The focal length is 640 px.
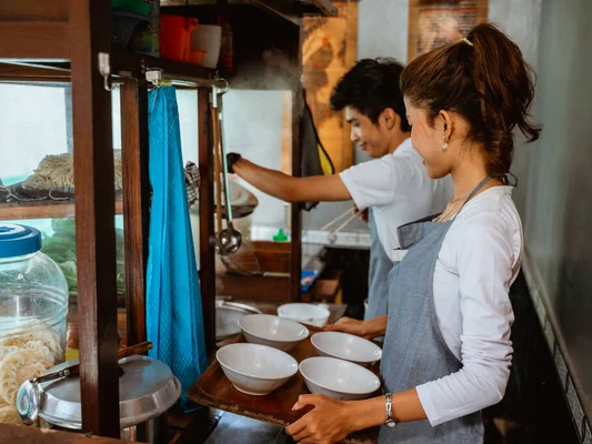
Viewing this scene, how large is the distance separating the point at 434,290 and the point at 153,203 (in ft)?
2.60

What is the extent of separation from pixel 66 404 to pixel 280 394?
64cm

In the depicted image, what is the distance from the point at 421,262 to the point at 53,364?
0.90 metres

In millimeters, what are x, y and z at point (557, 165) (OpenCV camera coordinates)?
(1170, -251, 2879)

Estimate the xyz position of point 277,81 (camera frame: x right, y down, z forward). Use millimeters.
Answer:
(-87, -645, 2927)

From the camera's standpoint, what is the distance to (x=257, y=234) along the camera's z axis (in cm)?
436

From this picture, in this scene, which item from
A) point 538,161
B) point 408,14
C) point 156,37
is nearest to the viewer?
point 156,37

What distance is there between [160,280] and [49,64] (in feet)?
2.22

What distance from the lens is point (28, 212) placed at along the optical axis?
6.12ft

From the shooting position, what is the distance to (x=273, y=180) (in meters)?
2.63

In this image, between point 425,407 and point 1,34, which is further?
point 425,407

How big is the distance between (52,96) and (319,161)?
1562 millimetres

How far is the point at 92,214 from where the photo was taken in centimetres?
111

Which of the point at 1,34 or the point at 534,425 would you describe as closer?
the point at 1,34

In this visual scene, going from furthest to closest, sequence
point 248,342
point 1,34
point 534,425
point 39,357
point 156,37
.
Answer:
point 534,425
point 248,342
point 156,37
point 39,357
point 1,34

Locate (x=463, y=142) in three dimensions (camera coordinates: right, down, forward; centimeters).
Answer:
(40, -19, 154)

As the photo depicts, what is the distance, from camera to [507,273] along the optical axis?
4.52 feet

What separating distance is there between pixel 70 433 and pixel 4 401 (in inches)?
11.8

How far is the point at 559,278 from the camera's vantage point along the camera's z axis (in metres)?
2.63

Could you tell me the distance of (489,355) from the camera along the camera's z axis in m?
1.36

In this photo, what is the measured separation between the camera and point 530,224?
373 centimetres

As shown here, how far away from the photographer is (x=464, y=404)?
4.60ft
